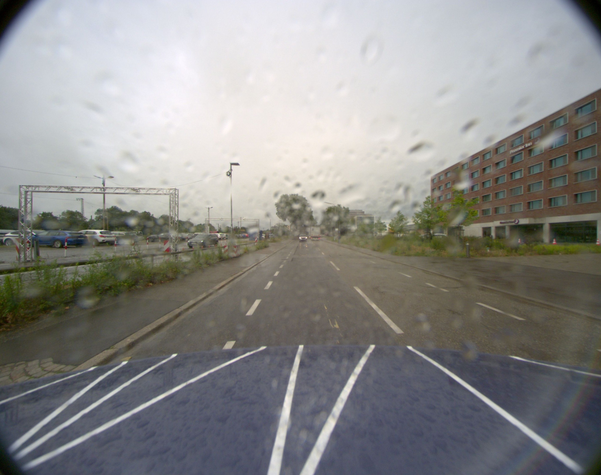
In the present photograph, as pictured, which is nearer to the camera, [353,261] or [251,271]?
[251,271]

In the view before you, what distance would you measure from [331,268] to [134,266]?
708 cm

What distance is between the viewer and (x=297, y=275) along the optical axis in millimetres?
7959

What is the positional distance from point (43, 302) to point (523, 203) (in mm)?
56010

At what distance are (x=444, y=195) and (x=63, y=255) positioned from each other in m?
73.8

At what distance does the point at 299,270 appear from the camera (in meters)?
9.09

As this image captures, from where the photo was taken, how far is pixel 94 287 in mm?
4701

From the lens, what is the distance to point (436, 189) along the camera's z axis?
63.9 metres

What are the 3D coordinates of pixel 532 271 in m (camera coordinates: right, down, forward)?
(9.30, 1.27, 8.51)

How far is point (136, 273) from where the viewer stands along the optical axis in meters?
6.01

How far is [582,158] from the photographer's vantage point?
29.1 meters

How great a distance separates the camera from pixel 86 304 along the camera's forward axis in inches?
179

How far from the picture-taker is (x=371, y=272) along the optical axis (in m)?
8.65

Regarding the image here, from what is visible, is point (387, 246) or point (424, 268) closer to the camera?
point (424, 268)

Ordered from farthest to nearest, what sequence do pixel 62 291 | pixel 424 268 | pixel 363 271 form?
1. pixel 424 268
2. pixel 363 271
3. pixel 62 291

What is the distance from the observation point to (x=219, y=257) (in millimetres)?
12338

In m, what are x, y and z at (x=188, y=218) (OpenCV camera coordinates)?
(-5.87, -1.09, 10.92)

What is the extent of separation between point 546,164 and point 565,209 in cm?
793

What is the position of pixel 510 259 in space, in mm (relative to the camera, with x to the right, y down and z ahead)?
(11361, 1087, 11491)

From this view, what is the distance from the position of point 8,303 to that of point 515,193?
57.6 metres

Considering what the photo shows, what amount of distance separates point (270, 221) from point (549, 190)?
153 ft

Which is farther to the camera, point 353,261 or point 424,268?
point 353,261

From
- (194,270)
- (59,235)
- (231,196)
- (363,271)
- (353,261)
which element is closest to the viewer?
(194,270)
